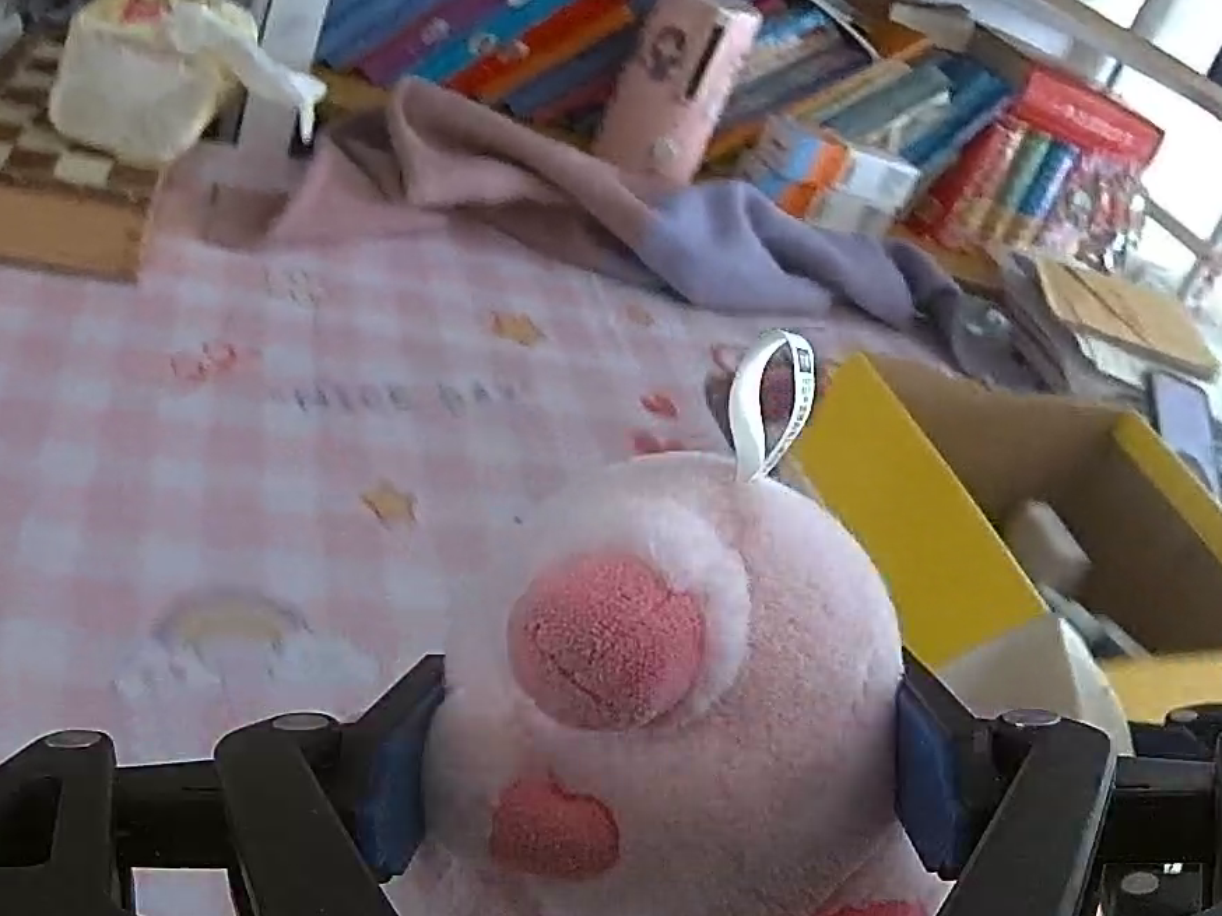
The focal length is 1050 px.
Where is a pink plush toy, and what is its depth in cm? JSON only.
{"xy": [669, 685], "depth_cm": 10.8}
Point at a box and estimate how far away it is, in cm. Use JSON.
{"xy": [892, 488], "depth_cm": 47.4}
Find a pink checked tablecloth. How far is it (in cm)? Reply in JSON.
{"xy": [108, 463], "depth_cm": 40.6}
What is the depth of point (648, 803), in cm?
10.9
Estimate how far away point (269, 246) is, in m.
0.596
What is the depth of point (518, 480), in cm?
51.7
